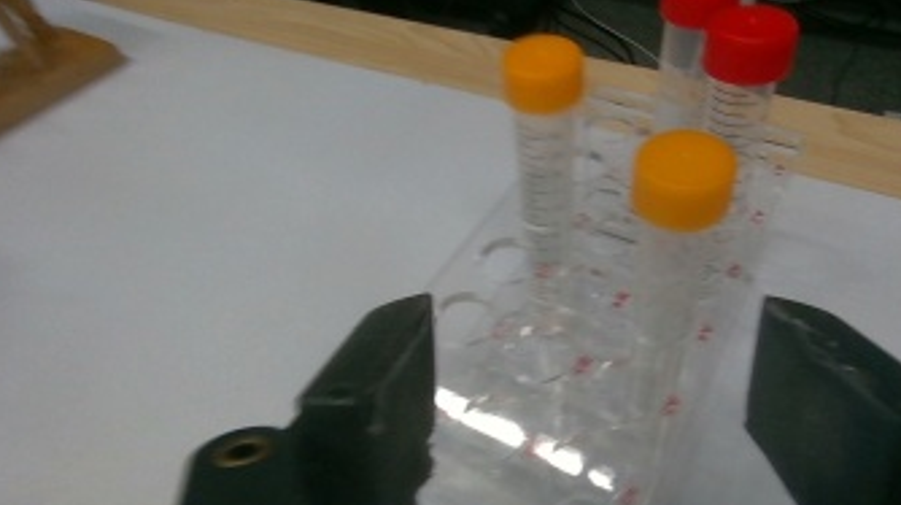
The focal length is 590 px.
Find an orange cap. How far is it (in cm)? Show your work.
Location: (686, 160)
Opposite edges: (635, 180), (735, 180)
Size in the image = 735 - 635 = 100 px
Real size ~ 1.9 cm
Distance from the camera = focal length * real size / size in the image = 590 * 1.9 / 100 = 11.2 cm
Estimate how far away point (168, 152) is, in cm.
33.9
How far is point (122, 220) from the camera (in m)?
0.304
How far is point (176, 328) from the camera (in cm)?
25.7
